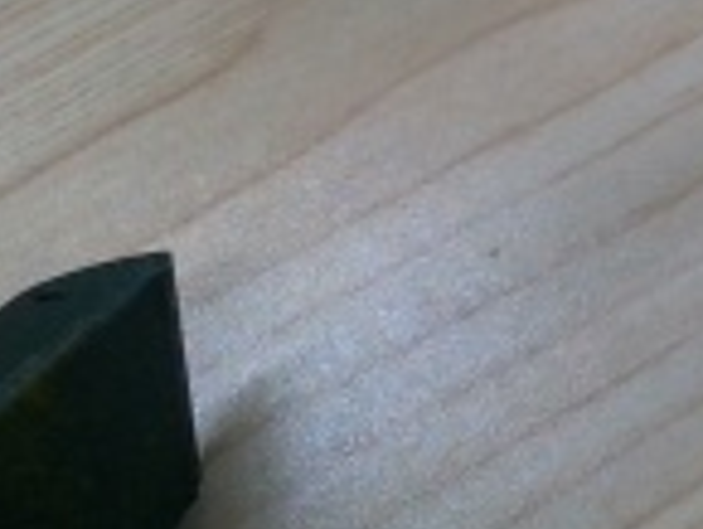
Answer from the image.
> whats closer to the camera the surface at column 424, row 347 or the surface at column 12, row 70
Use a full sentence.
Between the surface at column 424, row 347 and the surface at column 12, row 70, the one more in the foreground is the surface at column 424, row 347.
